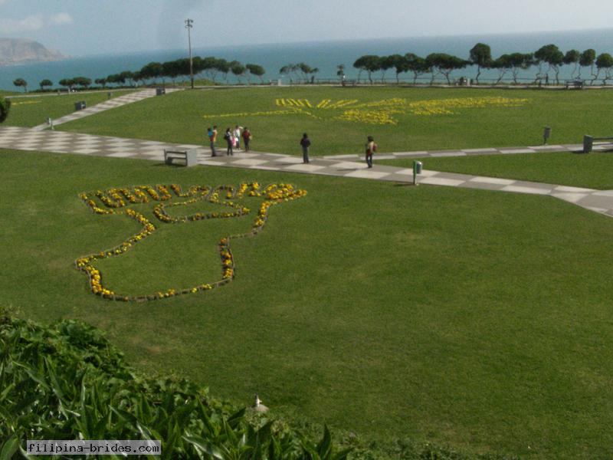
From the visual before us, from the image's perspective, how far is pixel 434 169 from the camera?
27.8 m

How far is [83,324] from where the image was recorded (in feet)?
32.3

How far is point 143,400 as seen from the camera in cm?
652

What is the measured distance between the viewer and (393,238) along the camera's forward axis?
18.7 meters

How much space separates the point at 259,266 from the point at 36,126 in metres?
35.9

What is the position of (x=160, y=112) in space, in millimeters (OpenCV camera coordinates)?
(-12519, -10087, 52031)

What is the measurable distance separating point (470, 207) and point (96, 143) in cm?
2481

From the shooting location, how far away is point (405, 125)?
41.6 metres

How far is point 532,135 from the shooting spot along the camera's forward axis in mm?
36156

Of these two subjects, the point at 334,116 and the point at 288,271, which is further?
the point at 334,116

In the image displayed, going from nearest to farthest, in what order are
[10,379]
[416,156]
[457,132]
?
[10,379], [416,156], [457,132]

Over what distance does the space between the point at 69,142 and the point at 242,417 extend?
35.5m

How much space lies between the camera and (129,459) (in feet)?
18.4

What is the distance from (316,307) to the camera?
1410 cm

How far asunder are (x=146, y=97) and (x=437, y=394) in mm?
61387

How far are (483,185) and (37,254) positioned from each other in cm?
1684

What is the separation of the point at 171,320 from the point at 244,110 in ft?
133

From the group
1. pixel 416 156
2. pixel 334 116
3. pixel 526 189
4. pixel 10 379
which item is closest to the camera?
pixel 10 379

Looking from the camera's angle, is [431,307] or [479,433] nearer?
[479,433]

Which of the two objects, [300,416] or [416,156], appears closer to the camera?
[300,416]

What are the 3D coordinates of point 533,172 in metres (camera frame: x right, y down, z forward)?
(9.94, -2.50, 26.55)

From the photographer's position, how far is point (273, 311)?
45.7ft

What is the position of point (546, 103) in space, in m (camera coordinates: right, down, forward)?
(20.60, -10.88, 52.03)
